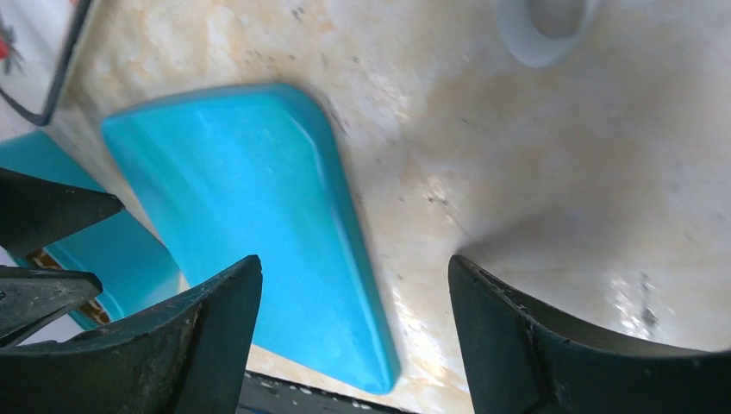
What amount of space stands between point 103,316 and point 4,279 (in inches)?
9.91

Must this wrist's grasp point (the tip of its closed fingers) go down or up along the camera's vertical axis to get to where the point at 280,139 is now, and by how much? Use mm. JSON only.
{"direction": "up", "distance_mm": 49}

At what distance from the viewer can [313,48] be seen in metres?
0.132

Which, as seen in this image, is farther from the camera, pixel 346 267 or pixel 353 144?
pixel 346 267

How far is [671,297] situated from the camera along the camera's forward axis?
0.111m

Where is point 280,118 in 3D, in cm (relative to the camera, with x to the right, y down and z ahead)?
(-3.3, -3.5, 14.3)

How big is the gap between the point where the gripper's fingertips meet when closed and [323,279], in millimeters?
44

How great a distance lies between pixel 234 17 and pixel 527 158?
0.395 ft

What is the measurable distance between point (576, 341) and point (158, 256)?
0.323 metres

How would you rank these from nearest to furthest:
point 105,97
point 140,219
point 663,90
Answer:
point 663,90 → point 105,97 → point 140,219

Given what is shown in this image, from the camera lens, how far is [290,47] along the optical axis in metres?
0.138

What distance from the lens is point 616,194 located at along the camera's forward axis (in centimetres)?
10.4

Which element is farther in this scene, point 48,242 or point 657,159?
point 48,242

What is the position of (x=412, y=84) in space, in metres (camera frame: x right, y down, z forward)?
(0.015, -0.040, 0.120)

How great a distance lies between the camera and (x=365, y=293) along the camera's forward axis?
0.179 m

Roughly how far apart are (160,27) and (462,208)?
0.518ft

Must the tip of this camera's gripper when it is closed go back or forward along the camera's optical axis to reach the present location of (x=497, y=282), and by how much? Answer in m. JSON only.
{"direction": "back", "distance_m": 0.038}

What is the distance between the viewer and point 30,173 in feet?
0.971

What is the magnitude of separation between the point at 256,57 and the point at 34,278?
0.474 ft

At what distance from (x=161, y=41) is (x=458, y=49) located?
145 mm

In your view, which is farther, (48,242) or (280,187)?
(48,242)

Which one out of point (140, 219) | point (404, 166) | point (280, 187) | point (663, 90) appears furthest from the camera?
point (140, 219)

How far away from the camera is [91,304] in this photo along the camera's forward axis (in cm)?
37.3

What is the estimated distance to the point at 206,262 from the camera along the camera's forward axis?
258mm

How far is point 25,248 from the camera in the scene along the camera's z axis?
247 millimetres

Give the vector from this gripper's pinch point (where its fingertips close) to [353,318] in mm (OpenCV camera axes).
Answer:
(-3, 36, 43)

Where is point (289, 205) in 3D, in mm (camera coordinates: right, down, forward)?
(-35, -2, 170)
